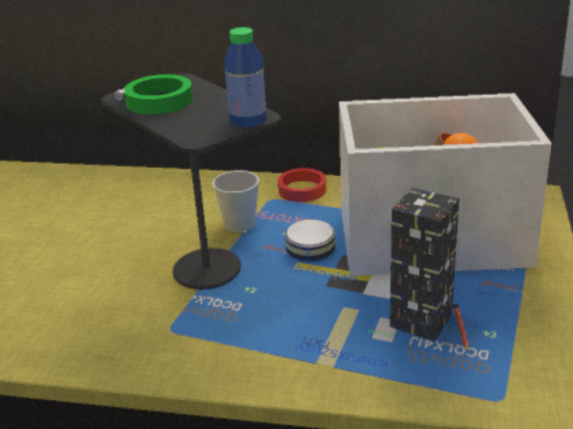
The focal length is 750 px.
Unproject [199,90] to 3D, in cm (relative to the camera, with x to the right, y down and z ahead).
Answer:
(-13.4, -19.4, 116.7)

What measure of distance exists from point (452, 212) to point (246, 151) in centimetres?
83.6

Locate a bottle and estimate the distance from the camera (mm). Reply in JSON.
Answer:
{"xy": [245, 80], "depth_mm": 1001}

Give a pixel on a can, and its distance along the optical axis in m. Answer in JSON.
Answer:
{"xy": [309, 239], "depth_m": 1.257}

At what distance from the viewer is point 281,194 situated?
4.783 feet

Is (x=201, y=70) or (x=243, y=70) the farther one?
(x=201, y=70)

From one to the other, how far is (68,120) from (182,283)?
77.7cm

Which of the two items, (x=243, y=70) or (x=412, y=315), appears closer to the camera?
(x=243, y=70)

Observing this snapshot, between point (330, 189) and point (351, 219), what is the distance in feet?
1.03

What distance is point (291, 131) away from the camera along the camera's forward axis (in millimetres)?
1720

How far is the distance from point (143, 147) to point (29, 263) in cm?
57.5

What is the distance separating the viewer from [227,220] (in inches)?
53.01

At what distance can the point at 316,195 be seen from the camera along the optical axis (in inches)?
56.71

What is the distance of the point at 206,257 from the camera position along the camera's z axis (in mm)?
1240

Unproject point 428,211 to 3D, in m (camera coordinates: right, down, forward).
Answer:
(0.188, -0.005, 0.998)

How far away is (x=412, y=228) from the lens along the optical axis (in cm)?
100.3

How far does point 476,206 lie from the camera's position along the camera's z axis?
3.803 feet

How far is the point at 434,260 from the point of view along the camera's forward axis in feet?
3.31
